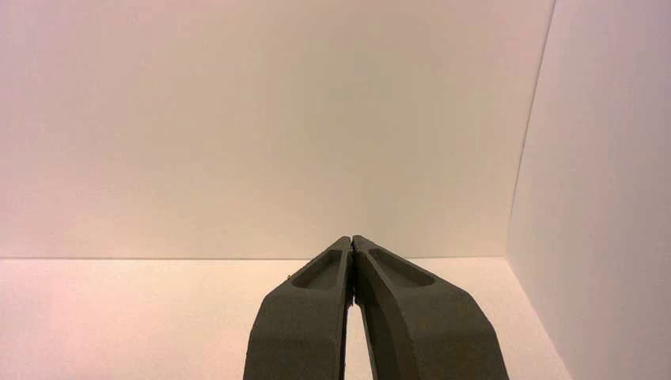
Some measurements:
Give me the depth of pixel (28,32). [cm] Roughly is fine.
Around 53 centimeters.
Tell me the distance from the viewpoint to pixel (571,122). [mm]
It's roughly 458 millimeters from the lens.
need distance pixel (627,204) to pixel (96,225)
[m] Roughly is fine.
Best guess: 0.88 meters.
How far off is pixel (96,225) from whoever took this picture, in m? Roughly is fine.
Depth: 0.69 meters.
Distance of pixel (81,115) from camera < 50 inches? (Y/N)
Y
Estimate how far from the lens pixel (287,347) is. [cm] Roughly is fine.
The camera is 7 centimeters from pixel (287,347).
